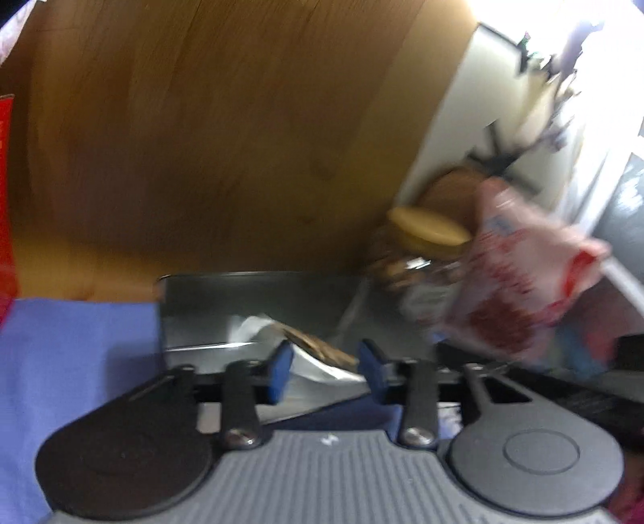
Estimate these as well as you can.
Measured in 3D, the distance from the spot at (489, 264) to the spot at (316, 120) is 27.1 centimetres.
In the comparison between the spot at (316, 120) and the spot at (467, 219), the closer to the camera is the spot at (316, 120).
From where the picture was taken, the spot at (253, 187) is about 26.5 centimetres away.
